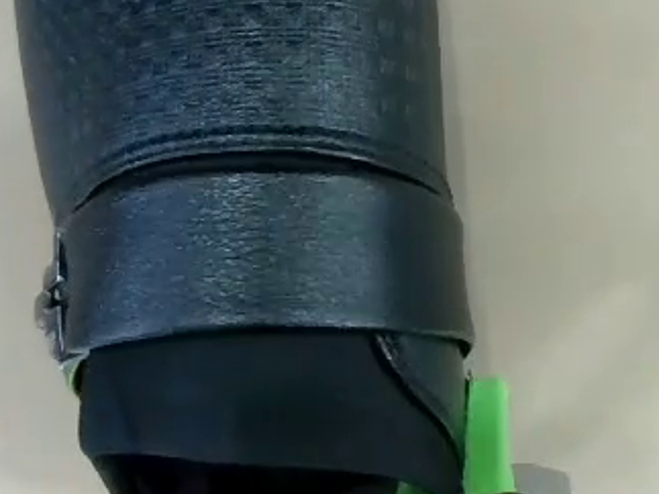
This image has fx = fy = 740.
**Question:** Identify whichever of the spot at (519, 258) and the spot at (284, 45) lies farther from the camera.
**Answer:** the spot at (519, 258)

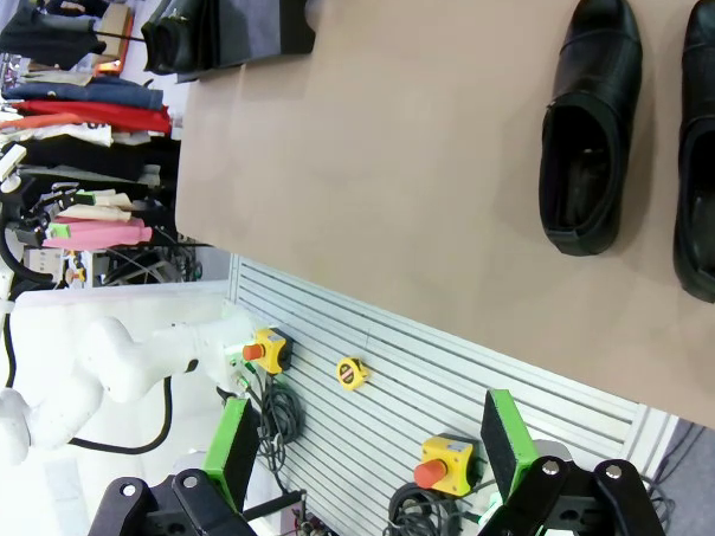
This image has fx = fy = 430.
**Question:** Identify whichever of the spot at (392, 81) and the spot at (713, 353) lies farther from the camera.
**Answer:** the spot at (392, 81)

